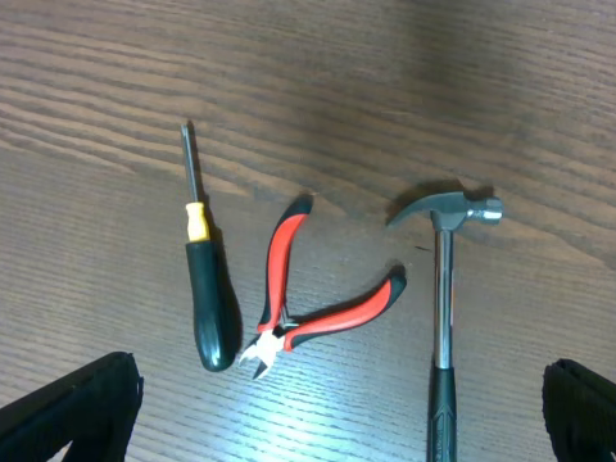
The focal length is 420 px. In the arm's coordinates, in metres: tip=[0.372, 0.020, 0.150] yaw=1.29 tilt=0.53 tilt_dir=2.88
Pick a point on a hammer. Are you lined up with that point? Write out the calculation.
Hammer: pixel (452, 209)
Going straight down, the gripper lands at: (344, 307)
Gap right in the picture ≈ 0.062 m
Gap up in the picture ≈ 0.059 m
Picture right, in the arm's axes = (cos(yaw), sin(yaw)) = (cos(1.29), sin(1.29)) = (0.277, 0.961)
Picture up, in the arm's axes = (-sin(yaw), cos(yaw)) = (-0.961, 0.277)
Move = gap right · picture right + gap up · picture up = 0.062 · (0.277, 0.961) + 0.059 · (-0.961, 0.277) = (-0.040, 0.076) m
New position = tip + move = (0.372, 0.020) + (-0.040, 0.076) = (0.332, 0.096) m
Length of the move = √((-0.040)² + 0.076²) = 0.086 m
Lined up (within 0.02 m)? 0.086 ≥ 0.02, so no
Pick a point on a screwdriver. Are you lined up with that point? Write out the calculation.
Screwdriver: pixel (216, 335)
Going straight down, the gripper lands at: (344, 307)
Gap right in the picture ≈ -0.074 m
Gap up in the picture ≈ -0.015 m
Picture right, in the arm's axes = (cos(yaw), sin(yaw)) = (cos(1.29), sin(1.29)) = (0.277, 0.961)
Picture up, in the arm's axes = (-sin(yaw), cos(yaw)) = (-0.961, 0.277)
Move = gap right · picture right + gap up · picture up = -0.074 · (0.277, 0.961) + (-0.015) · (-0.961, 0.277) = (-0.006, -0.075) m
New position = tip + move = (0.372, 0.020) + (-0.006, -0.075) = (0.366, -0.055) m
Length of the move = √((-0.006)² + (-0.075)²) = 0.075 m
Lined up (within 0.02 m)? 0.075 ≥ 0.02, so no
